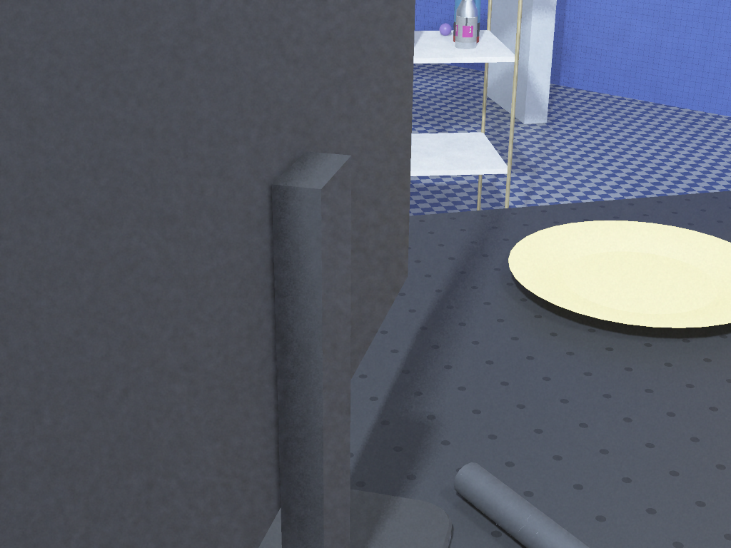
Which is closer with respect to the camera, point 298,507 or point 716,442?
point 298,507

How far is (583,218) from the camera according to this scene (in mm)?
1261

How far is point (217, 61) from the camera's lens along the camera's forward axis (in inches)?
17.30

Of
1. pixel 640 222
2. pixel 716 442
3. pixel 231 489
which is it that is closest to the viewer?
pixel 231 489

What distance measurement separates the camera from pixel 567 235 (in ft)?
3.86

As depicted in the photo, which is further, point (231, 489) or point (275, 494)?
point (275, 494)

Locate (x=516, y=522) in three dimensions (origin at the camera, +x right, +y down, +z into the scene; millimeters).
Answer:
(99, 163, 700)

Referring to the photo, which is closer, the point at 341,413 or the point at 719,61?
the point at 341,413

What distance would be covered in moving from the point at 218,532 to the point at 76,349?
18.4 cm

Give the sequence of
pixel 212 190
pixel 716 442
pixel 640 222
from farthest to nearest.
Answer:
1. pixel 640 222
2. pixel 716 442
3. pixel 212 190

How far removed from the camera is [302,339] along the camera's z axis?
0.55 m

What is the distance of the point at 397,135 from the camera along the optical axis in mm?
794

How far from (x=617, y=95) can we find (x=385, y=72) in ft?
12.75

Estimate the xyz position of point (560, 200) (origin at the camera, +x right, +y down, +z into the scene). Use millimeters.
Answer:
(594, -224, 3276)

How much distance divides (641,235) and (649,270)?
7.7cm

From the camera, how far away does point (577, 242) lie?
116.7cm

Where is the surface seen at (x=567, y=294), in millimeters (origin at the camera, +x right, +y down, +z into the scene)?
(197, 20, 1048)

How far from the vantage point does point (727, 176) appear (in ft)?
11.48

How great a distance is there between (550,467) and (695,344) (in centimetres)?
25.6

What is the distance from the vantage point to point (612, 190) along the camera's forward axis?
11.035 ft

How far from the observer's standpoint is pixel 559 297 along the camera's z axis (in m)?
1.03

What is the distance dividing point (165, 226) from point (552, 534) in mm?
383

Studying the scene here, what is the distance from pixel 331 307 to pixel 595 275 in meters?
0.60
